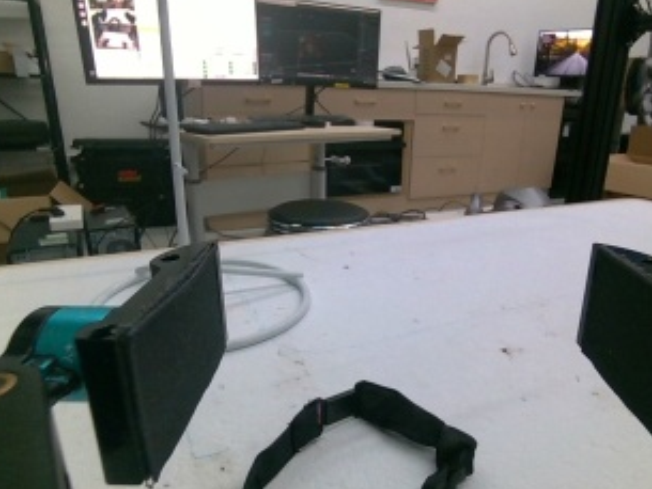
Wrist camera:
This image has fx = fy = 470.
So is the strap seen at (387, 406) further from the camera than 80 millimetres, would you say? yes
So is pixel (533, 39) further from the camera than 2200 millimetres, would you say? yes
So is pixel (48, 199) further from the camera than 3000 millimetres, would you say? no
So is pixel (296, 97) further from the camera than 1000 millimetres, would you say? yes
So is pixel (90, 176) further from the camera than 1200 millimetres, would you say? yes
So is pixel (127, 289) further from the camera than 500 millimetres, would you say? no
